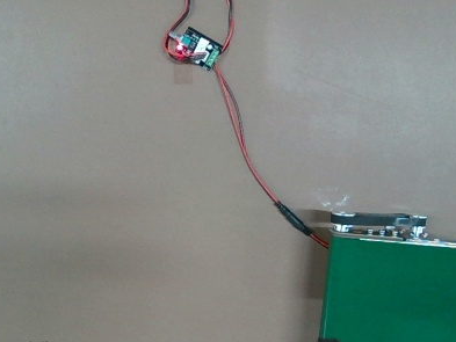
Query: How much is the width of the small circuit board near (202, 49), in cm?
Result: About 3.4 centimeters.
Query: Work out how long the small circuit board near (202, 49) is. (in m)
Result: About 0.051 meters, I think.
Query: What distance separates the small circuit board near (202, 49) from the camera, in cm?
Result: Depth: 54.9 centimeters.
